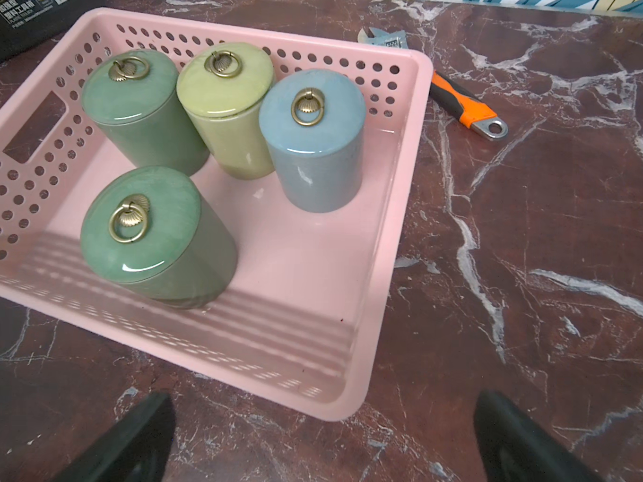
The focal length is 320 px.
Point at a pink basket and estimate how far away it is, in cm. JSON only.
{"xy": [284, 339], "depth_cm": 25.5}
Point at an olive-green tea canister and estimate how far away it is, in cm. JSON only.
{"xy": [158, 245], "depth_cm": 19.7}
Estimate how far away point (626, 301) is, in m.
0.248
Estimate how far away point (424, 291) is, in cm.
26.3
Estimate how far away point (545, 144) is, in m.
0.311
